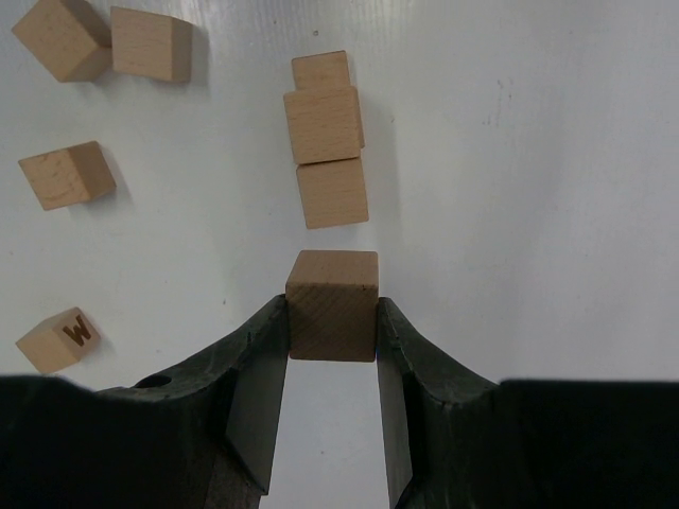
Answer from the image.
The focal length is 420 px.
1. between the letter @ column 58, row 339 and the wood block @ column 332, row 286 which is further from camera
the letter
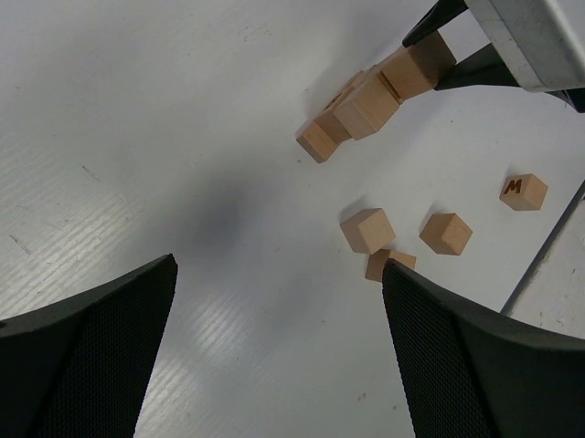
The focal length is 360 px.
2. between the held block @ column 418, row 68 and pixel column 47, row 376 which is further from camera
the held block @ column 418, row 68
